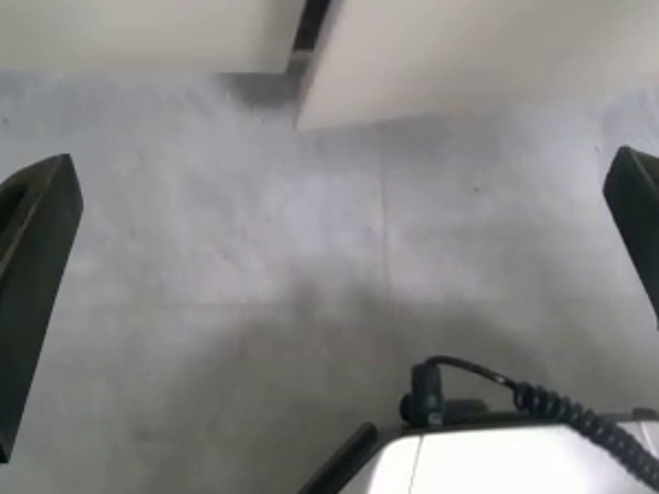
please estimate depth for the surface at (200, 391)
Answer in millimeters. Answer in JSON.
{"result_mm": 751}

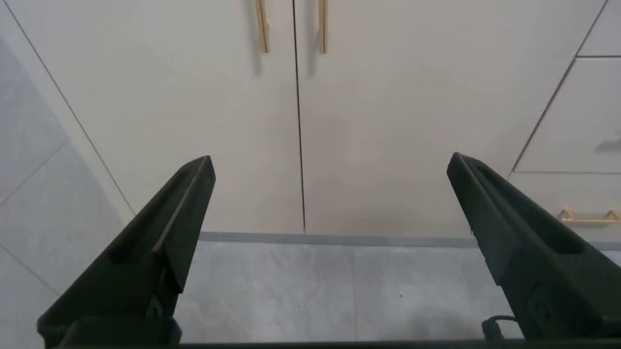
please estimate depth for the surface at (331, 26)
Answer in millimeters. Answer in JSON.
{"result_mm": 446}

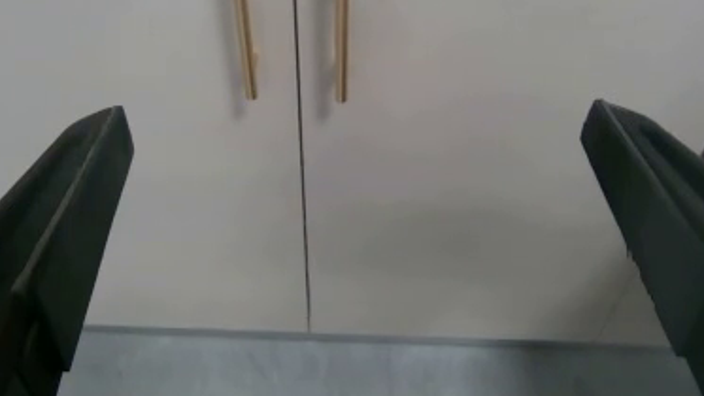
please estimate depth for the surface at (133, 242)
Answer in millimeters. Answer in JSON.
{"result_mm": 738}

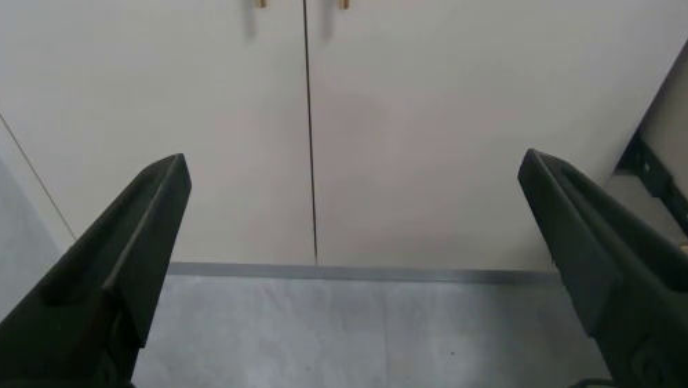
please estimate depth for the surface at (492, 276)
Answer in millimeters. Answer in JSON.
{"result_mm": 856}

